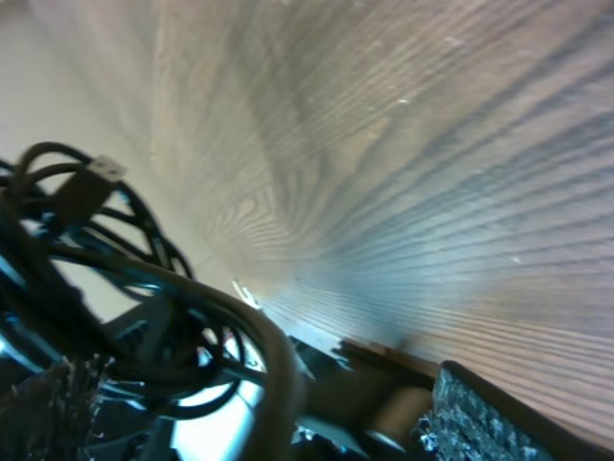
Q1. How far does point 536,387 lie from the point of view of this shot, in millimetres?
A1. I'd estimate 242 millimetres.

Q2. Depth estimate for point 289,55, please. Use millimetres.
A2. The depth is 215 millimetres.

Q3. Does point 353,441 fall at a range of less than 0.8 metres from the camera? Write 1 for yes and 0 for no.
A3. 1

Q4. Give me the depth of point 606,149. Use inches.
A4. Roughly 5.1 inches from the viewpoint.

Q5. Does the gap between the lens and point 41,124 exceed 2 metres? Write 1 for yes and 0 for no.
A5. 0

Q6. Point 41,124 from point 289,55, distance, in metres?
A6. 0.756 metres or so.

